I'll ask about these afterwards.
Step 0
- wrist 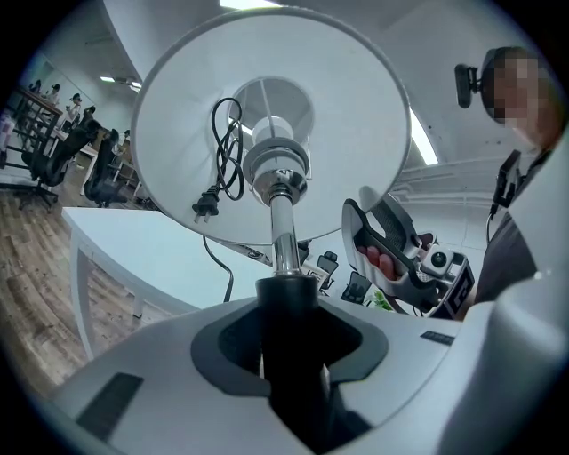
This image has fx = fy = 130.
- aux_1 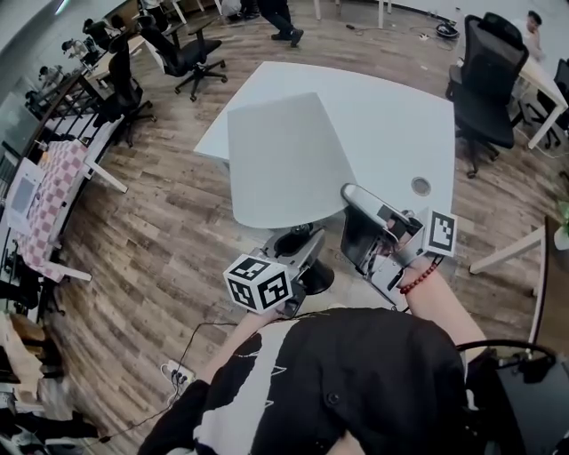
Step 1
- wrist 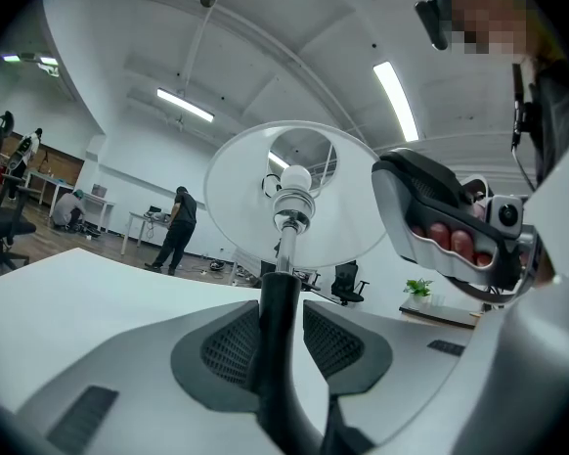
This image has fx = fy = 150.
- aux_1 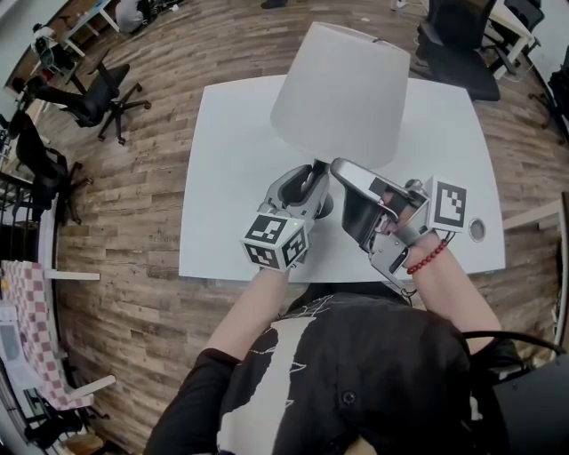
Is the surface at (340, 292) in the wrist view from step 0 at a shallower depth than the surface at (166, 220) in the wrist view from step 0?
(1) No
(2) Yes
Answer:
(1)
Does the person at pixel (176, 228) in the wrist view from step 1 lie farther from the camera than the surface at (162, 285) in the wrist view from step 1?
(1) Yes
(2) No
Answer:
(1)
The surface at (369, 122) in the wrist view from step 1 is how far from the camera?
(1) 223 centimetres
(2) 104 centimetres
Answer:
(1)
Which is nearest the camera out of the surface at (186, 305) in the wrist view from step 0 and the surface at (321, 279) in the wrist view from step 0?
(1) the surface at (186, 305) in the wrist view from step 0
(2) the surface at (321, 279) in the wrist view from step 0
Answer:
(1)
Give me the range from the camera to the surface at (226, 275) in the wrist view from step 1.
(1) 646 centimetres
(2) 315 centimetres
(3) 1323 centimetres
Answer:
(2)
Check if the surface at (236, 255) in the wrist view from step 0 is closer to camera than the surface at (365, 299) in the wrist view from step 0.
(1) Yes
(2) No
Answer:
(1)
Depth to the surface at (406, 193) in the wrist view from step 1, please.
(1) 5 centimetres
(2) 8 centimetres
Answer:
(2)
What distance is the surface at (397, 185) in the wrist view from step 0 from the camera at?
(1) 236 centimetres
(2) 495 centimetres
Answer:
(1)
